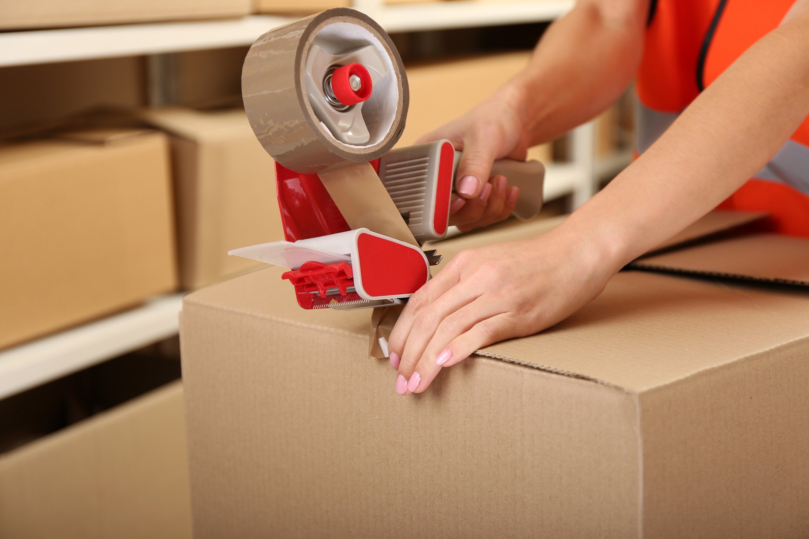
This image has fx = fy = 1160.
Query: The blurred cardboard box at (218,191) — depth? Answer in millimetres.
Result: Approx. 1295 mm
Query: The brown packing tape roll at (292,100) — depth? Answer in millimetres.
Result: Approx. 680 mm
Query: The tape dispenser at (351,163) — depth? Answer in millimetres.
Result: Approx. 735 mm
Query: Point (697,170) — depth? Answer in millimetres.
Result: Approx. 764 mm
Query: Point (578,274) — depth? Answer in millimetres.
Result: Approx. 744 mm
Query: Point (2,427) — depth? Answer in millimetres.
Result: Approx. 1359 mm
